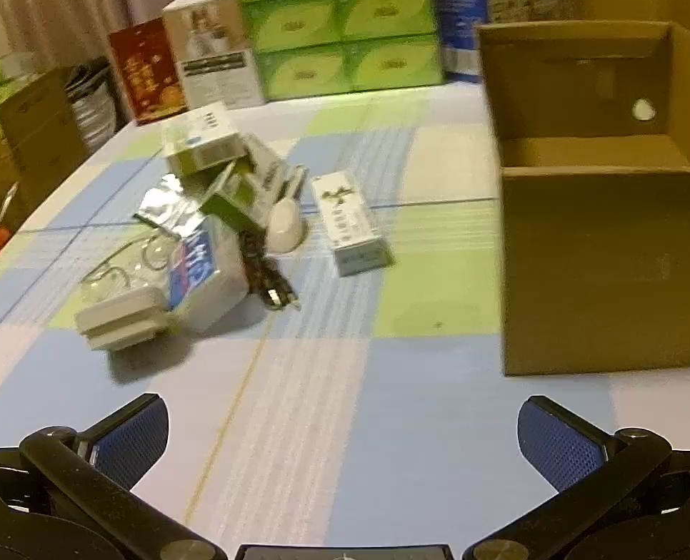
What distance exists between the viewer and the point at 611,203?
8.44 inches

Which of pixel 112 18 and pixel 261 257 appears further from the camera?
pixel 112 18

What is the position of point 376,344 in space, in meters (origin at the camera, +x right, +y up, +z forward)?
(0.020, -0.041, 0.338)

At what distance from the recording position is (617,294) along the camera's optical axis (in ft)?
0.796

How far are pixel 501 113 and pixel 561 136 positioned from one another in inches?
2.72

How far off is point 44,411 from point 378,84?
0.593m

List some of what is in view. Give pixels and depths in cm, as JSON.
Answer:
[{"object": "cardboard box", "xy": [652, 235], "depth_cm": 21.9}]

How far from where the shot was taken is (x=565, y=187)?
21.6 centimetres

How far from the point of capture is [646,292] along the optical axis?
23.9 centimetres

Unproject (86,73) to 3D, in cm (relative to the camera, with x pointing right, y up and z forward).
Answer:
(-83.1, 66.5, 149.2)

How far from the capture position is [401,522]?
0.768ft

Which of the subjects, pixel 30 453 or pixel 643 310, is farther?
pixel 643 310

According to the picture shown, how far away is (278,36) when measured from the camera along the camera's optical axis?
69.2 cm

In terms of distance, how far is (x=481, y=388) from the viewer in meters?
0.291

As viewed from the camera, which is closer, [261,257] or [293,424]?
[293,424]

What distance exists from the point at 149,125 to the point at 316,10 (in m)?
0.326

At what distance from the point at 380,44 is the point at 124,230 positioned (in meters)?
0.413

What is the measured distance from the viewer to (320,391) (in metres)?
0.312
